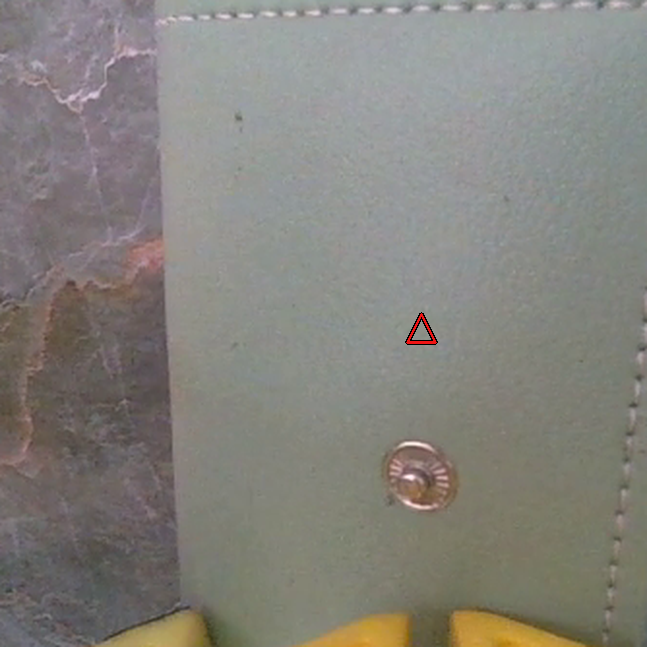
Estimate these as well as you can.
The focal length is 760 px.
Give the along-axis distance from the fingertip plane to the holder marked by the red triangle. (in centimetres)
0.6 centimetres.
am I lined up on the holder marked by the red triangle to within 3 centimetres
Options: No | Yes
No
